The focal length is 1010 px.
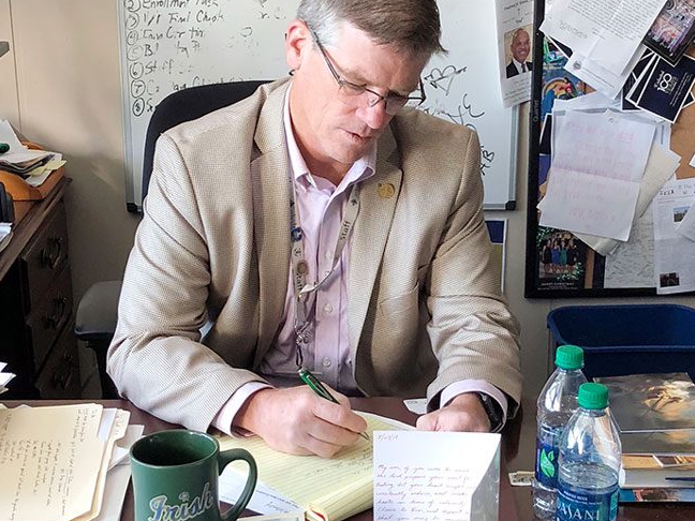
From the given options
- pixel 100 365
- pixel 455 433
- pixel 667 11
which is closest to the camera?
pixel 455 433

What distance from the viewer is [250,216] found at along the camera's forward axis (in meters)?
1.55

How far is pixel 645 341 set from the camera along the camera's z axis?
9.10ft

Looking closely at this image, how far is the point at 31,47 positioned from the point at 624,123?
1.53 m

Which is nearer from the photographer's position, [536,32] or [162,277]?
[162,277]

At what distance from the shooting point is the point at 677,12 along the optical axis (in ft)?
8.37

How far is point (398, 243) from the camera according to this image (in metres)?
1.60

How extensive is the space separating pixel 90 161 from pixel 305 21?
1.31m

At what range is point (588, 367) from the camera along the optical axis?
8.16 feet

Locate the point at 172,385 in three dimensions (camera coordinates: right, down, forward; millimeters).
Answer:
(-232, 165, 1349)

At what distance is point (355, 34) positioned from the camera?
1.41 metres

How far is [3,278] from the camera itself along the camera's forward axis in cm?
201

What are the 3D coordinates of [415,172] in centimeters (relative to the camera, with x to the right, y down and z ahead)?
(11, -14, 163)

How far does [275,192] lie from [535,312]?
1405 millimetres

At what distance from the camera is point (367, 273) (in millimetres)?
1600

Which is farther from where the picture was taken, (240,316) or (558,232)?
(558,232)

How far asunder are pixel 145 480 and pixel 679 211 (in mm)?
2081

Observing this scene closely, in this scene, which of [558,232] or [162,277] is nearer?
[162,277]

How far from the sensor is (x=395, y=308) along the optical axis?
5.30 feet

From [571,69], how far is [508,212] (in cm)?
41

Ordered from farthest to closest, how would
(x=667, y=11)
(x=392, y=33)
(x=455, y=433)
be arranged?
(x=667, y=11)
(x=392, y=33)
(x=455, y=433)

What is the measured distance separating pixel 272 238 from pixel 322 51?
31 cm

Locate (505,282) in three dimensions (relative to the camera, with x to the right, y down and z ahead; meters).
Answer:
(0.43, 0.06, 2.78)
